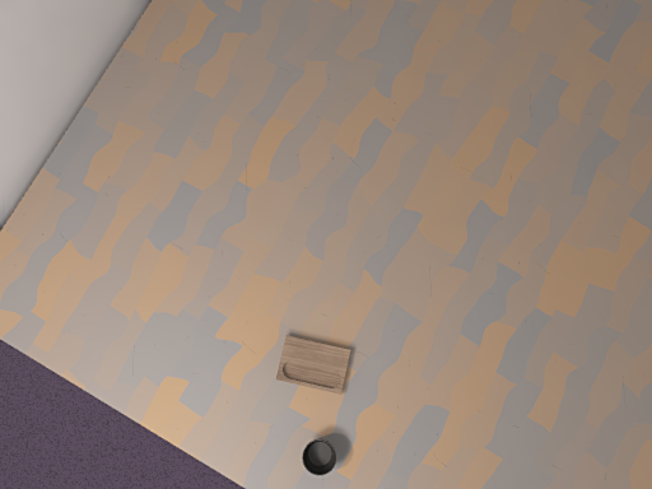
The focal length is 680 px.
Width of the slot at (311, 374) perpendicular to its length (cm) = 2.6cm
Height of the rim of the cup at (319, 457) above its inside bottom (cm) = 3.3cm
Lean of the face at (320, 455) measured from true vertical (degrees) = 90 degrees
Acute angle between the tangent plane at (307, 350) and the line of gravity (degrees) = 90 degrees
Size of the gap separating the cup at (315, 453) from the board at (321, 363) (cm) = 6.4cm
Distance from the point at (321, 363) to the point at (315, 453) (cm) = 12.6cm
